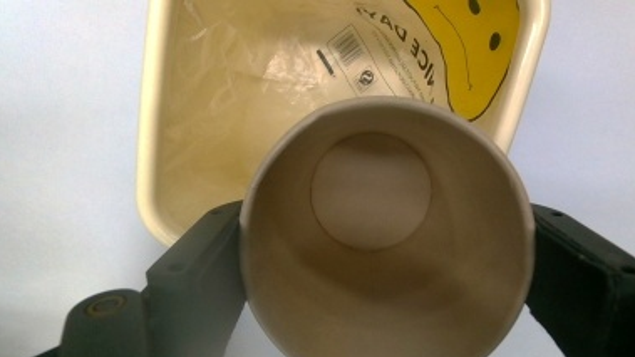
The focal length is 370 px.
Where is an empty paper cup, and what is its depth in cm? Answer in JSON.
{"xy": [387, 243], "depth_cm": 16.5}
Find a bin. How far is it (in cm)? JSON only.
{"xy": [168, 126], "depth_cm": 16.9}
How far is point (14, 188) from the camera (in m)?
0.307
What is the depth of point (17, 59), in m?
0.284
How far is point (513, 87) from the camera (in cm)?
15.0
